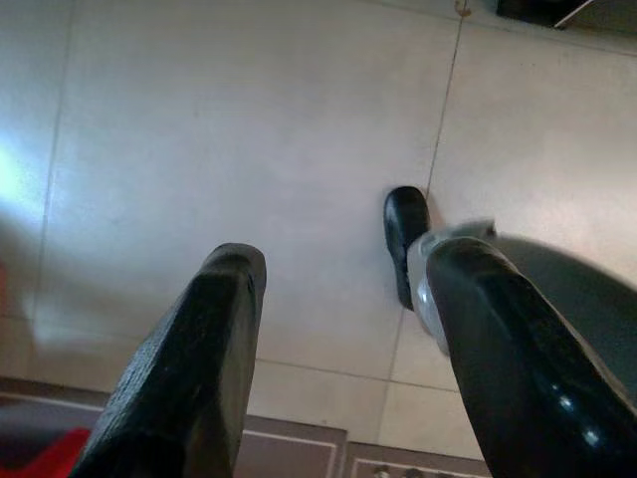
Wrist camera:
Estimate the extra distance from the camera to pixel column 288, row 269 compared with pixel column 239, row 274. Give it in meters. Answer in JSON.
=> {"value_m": 0.561}
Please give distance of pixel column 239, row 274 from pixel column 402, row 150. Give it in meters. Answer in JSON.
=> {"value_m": 0.575}
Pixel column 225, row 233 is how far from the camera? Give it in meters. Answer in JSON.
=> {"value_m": 0.628}
